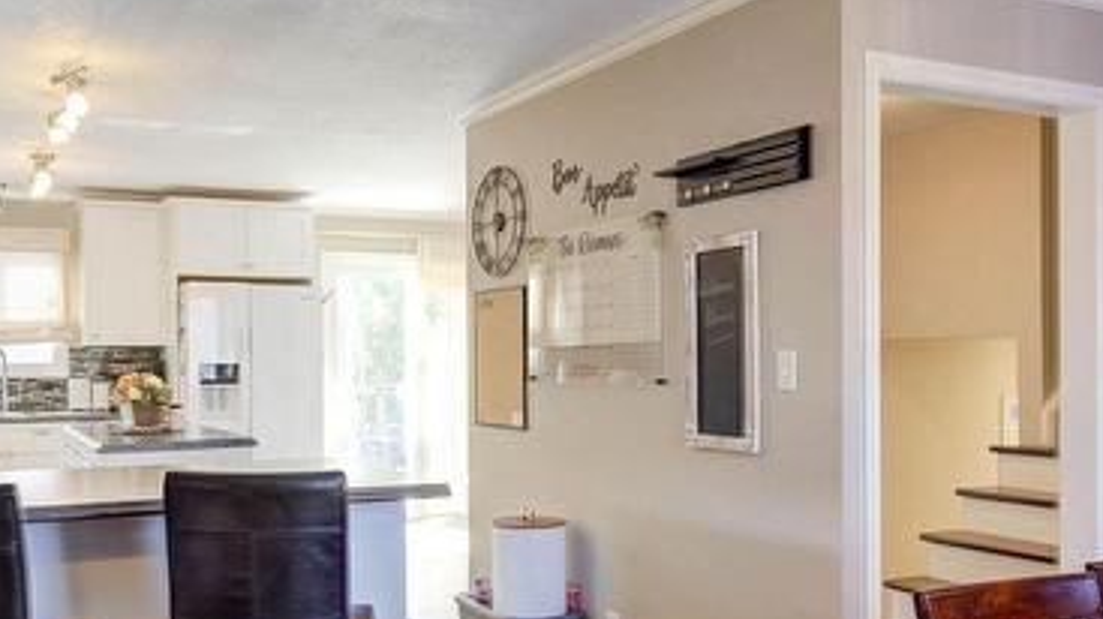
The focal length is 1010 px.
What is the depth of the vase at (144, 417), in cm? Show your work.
Opposite edges: (119, 413), (169, 413)
Actual span ≈ 24.9 cm
Span in the image = 169 − 119 = 50 px
Depth = focal length × actual span ÷ span in the image = 1010 × 24.9 ÷ 50 = 503.0 cm
